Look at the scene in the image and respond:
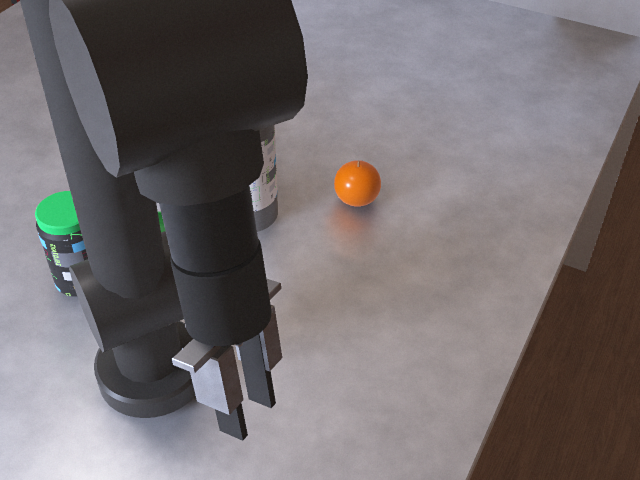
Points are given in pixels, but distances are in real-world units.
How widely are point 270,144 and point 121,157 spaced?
68.3 centimetres

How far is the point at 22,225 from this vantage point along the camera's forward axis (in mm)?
1180

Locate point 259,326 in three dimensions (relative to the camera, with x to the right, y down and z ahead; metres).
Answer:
(-0.039, 0.056, 0.529)

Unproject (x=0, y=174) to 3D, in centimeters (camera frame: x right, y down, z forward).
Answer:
(-49.1, -10.1, 126.1)

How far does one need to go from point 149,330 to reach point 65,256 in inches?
8.54

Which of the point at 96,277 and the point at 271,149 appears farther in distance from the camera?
the point at 271,149

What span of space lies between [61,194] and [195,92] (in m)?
0.680

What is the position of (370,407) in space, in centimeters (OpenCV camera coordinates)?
(5.9, 19.6, 96.2)

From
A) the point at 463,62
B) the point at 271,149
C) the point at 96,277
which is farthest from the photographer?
the point at 463,62

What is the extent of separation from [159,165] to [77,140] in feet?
0.890

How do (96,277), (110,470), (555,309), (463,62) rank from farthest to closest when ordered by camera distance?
(555,309) → (463,62) → (110,470) → (96,277)

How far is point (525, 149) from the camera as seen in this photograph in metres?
1.311

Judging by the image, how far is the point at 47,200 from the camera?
1.026 m

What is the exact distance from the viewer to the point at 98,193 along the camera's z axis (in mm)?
729

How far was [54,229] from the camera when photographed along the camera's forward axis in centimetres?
99.4

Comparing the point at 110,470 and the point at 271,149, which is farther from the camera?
the point at 271,149

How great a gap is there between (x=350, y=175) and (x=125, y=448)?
487 mm

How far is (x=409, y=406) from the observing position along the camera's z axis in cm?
96.3

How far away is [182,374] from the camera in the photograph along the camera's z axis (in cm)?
95.2

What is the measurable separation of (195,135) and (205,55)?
44 mm

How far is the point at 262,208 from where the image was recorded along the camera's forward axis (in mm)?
1147

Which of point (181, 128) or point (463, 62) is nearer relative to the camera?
point (181, 128)

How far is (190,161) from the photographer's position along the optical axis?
441mm
